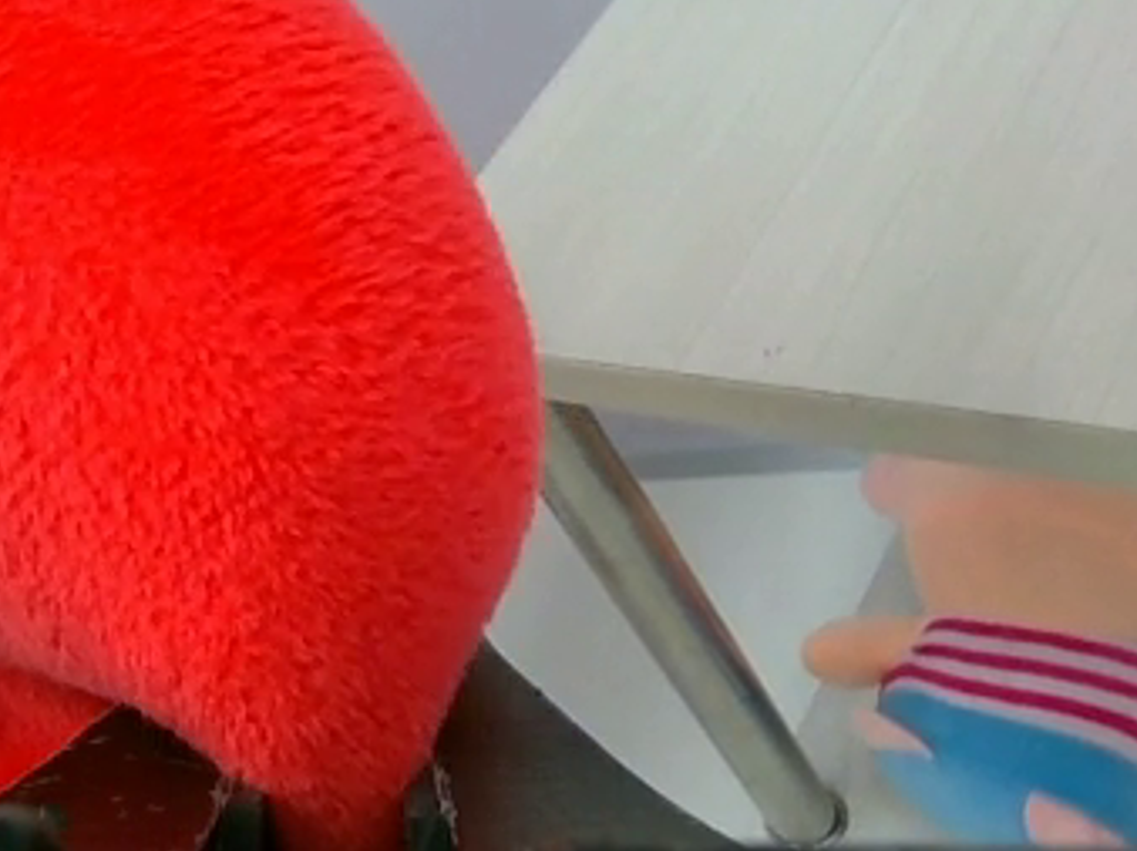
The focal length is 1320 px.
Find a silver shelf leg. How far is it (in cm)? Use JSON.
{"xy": [603, 509], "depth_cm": 37.1}
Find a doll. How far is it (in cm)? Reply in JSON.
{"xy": [1044, 711], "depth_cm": 39.9}
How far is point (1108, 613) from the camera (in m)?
0.41
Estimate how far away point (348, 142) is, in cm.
8.4
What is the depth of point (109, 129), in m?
0.08
